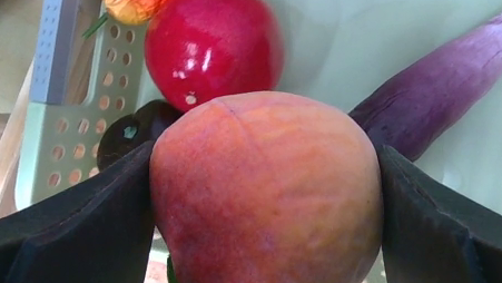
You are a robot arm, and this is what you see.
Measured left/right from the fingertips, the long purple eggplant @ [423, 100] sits 7.6 cm right.
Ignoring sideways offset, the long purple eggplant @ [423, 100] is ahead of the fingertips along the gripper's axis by 6.2 cm.
